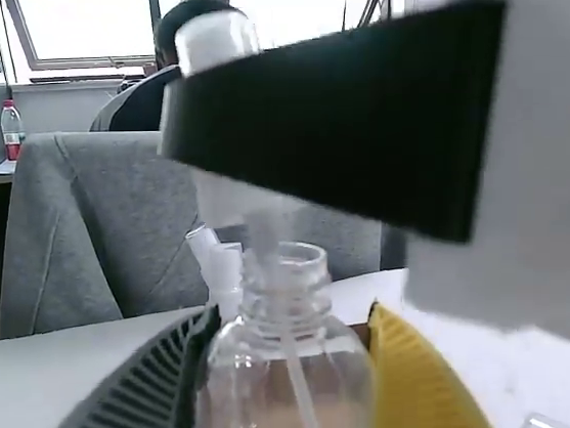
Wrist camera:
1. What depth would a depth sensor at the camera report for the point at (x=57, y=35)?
235.0 centimetres.
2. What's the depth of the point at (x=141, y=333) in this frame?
46.2 centimetres.
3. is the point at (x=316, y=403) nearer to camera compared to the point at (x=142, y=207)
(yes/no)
Yes.
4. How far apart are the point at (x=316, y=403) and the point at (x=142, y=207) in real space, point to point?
44.7 centimetres.
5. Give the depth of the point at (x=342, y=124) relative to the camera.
6.4 centimetres.
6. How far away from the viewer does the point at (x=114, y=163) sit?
49.1 centimetres.
